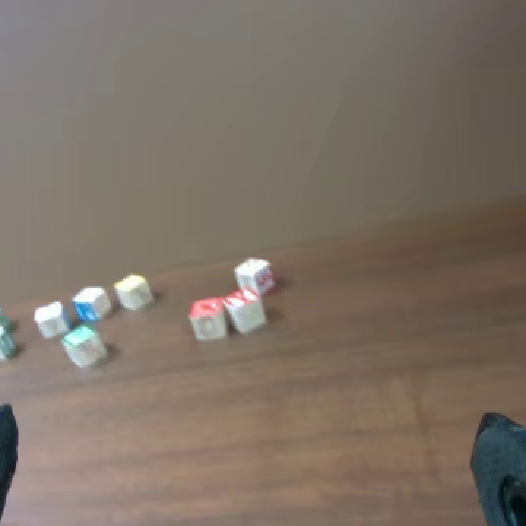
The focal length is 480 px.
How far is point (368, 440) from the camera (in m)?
0.317
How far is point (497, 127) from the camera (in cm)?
55.6
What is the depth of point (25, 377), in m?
0.499
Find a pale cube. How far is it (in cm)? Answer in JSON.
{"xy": [209, 320], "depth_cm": 46.7}
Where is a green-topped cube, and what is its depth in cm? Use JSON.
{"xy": [82, 344], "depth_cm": 48.1}
